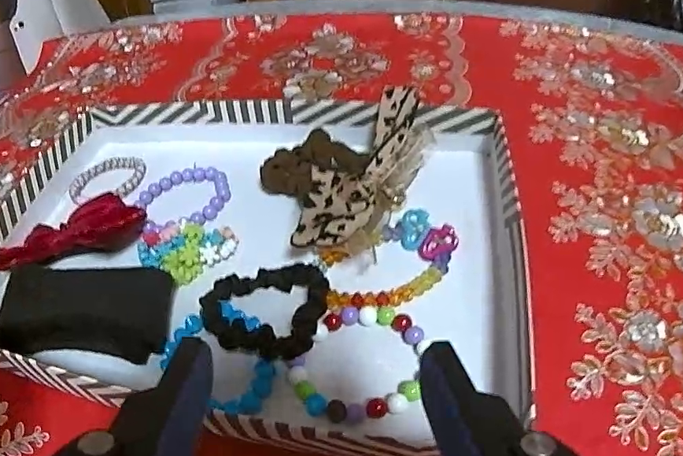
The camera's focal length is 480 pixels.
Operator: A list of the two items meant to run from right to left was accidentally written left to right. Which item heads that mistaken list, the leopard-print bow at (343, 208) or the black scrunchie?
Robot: The black scrunchie
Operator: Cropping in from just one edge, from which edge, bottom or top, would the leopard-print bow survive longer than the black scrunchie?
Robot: Bottom
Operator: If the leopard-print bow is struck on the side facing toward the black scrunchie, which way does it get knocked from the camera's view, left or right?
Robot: Right
